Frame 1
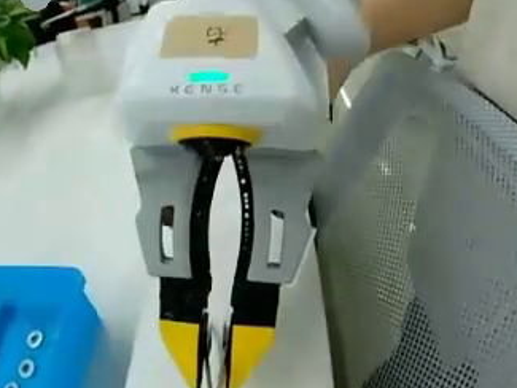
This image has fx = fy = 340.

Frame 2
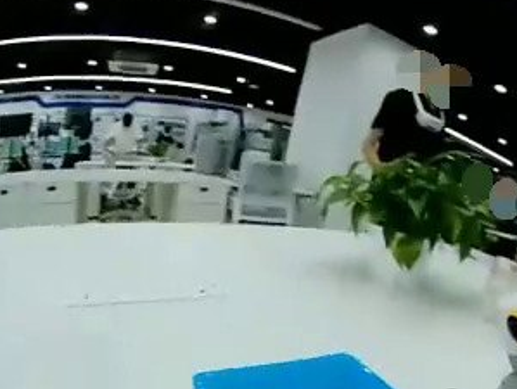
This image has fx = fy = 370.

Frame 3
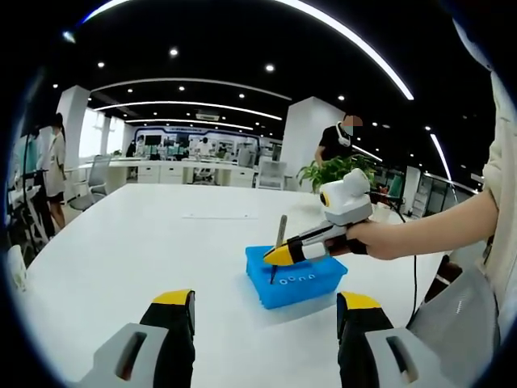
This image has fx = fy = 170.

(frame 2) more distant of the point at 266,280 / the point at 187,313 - the point at 266,280
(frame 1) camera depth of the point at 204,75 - 8.1 cm
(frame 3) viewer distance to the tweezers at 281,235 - 26.5 cm
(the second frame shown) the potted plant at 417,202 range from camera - 66.6 cm
